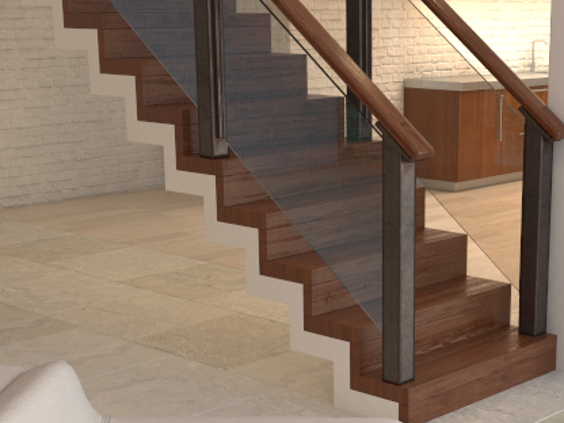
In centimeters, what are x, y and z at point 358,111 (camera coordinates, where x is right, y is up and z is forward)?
(29, 36, 440)

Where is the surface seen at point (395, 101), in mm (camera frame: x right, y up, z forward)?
(520, 501, 5440)

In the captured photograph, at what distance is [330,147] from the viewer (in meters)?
4.53

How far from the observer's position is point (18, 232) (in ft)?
27.6

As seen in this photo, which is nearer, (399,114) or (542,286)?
(399,114)

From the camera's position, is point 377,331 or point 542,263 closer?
point 377,331

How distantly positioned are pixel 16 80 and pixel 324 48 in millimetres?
5427

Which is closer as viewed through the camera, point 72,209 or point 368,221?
point 368,221

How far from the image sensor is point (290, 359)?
17.3 ft

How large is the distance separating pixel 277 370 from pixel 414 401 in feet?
3.02

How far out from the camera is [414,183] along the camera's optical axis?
169 inches

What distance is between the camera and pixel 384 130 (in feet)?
14.0

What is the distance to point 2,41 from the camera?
9286 mm

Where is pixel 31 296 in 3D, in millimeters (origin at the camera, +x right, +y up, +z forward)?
(-1342, -468, 6571)

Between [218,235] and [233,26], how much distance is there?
849mm

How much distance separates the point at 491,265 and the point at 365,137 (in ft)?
9.79

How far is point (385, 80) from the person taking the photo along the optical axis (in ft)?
17.9

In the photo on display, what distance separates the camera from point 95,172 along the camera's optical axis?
32.7 feet

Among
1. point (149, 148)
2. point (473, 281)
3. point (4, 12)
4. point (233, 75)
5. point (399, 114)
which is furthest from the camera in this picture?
point (149, 148)

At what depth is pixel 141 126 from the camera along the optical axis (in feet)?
17.3

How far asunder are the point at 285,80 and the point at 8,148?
5.19m

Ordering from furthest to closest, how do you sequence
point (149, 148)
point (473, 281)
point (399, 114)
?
point (149, 148) > point (473, 281) > point (399, 114)

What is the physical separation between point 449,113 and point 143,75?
4.36ft
